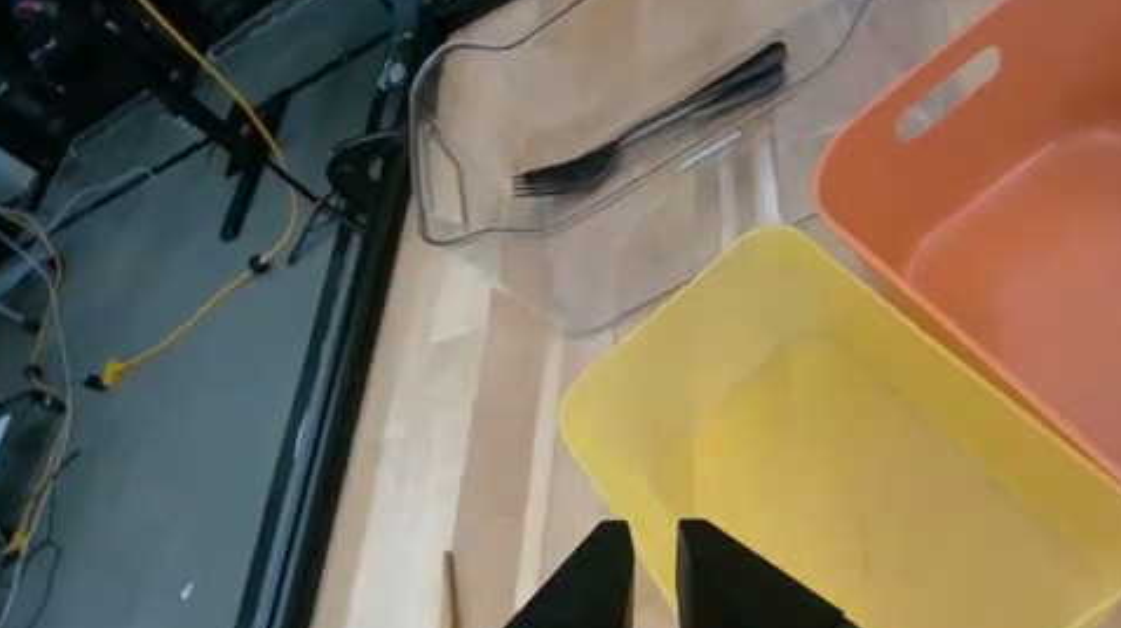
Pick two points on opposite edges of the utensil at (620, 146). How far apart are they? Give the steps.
True span ≈ 17.8 cm
Edges: (527, 196), (784, 61)
Span in the image = √((784 - 527)² + (196 - 61)²) = 290 px
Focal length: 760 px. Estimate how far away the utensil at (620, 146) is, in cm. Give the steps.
Distance from the camera = focal length · true span / span in the image = 760 · 17.8 / 290 = 46.6 cm
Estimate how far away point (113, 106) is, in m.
4.190
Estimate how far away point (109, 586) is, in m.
2.214
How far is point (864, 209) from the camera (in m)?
0.309
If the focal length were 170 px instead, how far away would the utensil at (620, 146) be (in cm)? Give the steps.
Distance from the camera = focal length · true span / span in the image = 170 · 17.8 / 290 = 10.4 cm
